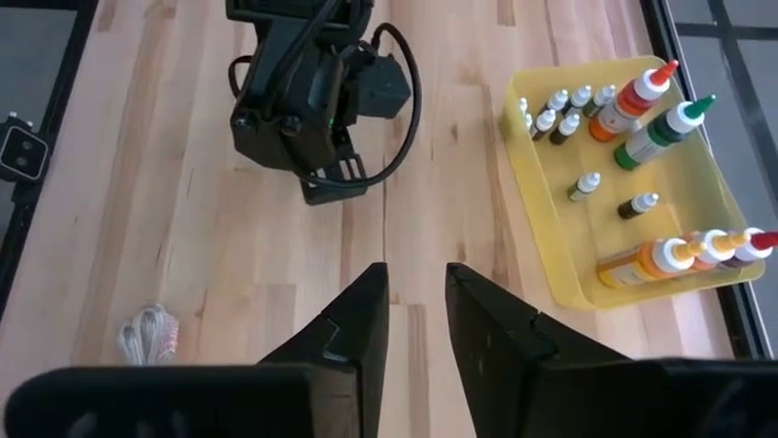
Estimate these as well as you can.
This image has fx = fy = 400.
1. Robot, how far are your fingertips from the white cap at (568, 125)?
roughly 395 millimeters
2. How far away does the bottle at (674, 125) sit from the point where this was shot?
roughly 385 millimeters
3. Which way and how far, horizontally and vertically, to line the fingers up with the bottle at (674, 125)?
right: 272 millimeters, then up: 3 millimeters
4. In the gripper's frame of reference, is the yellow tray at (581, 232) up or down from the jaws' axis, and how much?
down: 115 millimeters
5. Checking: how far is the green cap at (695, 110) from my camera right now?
roughly 369 millimeters
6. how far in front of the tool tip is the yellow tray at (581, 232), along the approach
roughly 306 millimeters
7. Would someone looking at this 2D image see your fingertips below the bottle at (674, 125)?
yes
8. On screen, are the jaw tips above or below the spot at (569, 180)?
below
